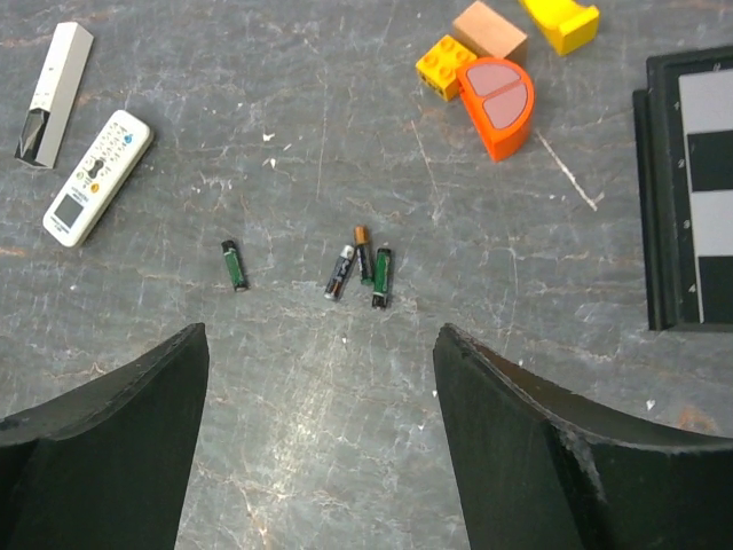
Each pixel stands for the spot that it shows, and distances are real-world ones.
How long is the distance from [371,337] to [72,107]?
0.401 meters

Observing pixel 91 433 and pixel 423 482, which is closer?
pixel 91 433

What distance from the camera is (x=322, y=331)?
0.359m

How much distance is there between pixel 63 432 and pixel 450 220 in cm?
30.9

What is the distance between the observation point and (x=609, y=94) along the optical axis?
1.124 ft

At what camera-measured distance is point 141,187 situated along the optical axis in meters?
0.437

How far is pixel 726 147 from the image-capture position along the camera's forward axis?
28.2 cm

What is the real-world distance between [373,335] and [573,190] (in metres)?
0.163

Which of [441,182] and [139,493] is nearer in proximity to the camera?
[139,493]

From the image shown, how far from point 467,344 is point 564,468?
54 millimetres

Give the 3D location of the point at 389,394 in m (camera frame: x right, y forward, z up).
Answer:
(0.015, 0.336, -0.081)

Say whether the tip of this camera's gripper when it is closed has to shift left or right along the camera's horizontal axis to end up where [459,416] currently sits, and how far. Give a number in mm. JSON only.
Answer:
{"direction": "right", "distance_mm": 36}

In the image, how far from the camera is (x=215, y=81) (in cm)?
44.0

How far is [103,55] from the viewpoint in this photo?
0.490m

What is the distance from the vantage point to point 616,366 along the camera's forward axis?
0.306 m

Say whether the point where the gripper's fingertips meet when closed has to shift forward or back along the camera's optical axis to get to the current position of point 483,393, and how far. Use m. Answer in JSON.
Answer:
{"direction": "back", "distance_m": 0.045}

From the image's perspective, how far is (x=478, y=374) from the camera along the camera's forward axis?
0.356 feet

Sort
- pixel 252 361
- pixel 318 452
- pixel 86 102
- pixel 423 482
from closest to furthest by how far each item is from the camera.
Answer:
pixel 423 482, pixel 318 452, pixel 252 361, pixel 86 102

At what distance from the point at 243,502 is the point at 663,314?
0.976ft

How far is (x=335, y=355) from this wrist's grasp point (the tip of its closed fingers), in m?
0.208

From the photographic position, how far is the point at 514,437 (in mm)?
88

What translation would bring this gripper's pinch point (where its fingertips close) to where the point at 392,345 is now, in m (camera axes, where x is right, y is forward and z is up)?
(0.031, 0.195, -0.031)

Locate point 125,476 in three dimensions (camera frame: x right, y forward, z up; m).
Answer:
(-0.042, 0.082, -0.035)

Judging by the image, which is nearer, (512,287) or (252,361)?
(512,287)

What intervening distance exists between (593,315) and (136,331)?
1.134 ft

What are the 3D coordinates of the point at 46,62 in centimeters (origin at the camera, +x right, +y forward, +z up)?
(-32.6, 47.6, 21.7)

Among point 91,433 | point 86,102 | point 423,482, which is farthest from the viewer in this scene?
point 86,102
